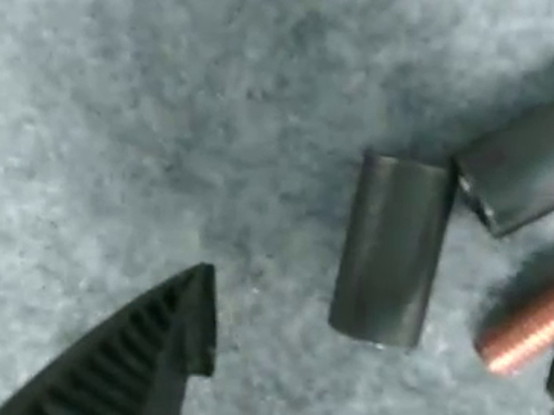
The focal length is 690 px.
the dark sleeve at pixel (389, 244) observed depth = 12 cm.
closer to camera (the spot at (551, 188) vs the spot at (99, 145)) = The spot at (551, 188).
the spot at (5, 220) distance from lens = 15 cm.
distance from camera to the spot at (492, 296) = 14 cm.
the spot at (388, 89) z-depth = 13 cm.
range to the spot at (322, 78) = 14 cm.
the spot at (551, 188) ↔ the dark sleeve at pixel (389, 244) distance = 3 cm.
depth at the spot at (492, 23) = 13 cm.
